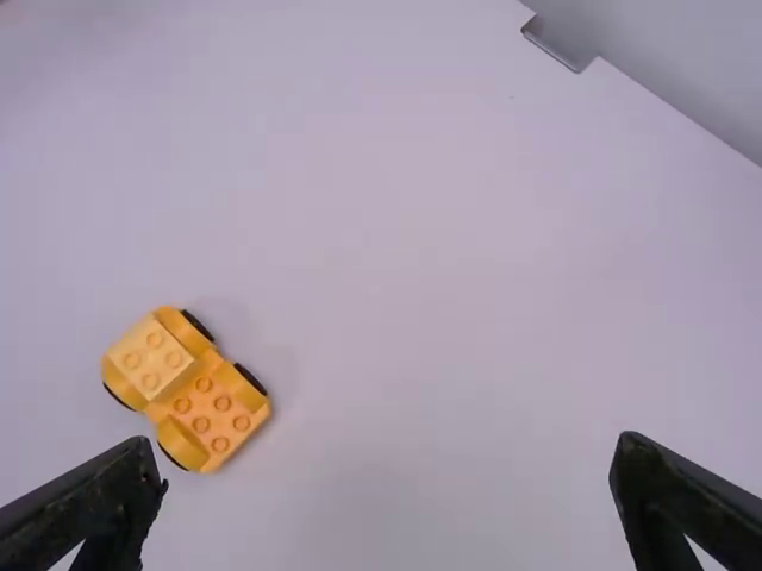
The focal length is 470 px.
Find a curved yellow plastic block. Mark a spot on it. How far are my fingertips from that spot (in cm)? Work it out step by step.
Where the fingertips would meet: pixel (385, 462), depth ~ 9.5 cm
Curved yellow plastic block: pixel (164, 369), depth ~ 25.3 cm
Ahead = object depth - fingertip depth = 25.3 - 9.5 = 15.8 cm
Right of the fingertips ~ -11.9 cm
Down from the fingertips ~ 0.8 cm
Total distance = sqrt(ahead**2 + right**2 + down**2) = sqrt(15.8**2 + (-11.9)**2 + 0.8**2) = 19.8 cm
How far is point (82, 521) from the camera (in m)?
0.073
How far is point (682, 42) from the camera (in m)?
0.371
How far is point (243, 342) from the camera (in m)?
0.300
